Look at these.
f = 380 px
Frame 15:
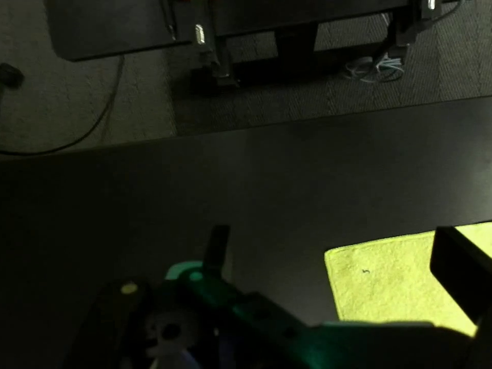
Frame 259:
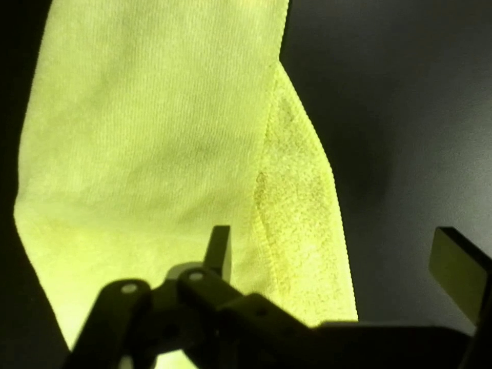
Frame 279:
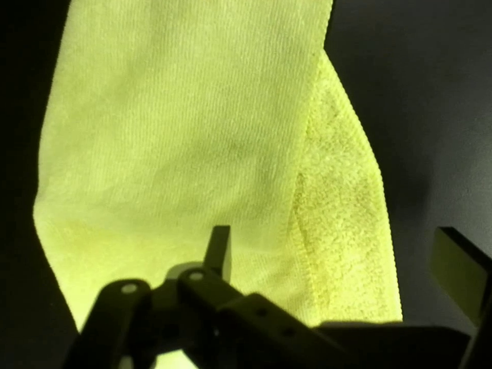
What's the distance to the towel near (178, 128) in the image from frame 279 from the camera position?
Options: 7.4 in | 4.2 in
7.4 in
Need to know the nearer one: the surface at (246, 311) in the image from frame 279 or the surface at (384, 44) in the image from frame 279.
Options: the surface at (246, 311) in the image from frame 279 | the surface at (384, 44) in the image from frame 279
the surface at (246, 311) in the image from frame 279
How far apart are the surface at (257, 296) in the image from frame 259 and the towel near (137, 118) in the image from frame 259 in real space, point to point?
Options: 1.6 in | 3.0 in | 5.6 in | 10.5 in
5.6 in
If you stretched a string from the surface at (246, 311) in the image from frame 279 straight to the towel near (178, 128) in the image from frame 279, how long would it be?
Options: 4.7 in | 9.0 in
4.7 in
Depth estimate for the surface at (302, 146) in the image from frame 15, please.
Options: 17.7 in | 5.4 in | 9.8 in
17.7 in
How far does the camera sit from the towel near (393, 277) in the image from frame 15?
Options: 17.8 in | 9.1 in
17.8 in
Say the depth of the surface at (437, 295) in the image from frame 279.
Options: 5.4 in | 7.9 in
7.9 in
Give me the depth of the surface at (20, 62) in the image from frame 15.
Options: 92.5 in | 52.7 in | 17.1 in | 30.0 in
52.7 in
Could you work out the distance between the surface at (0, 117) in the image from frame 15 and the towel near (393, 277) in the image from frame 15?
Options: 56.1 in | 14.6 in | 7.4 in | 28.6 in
56.1 in
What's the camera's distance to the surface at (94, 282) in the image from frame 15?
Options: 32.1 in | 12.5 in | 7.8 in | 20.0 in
20.0 in
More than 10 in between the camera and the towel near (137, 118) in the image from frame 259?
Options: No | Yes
No
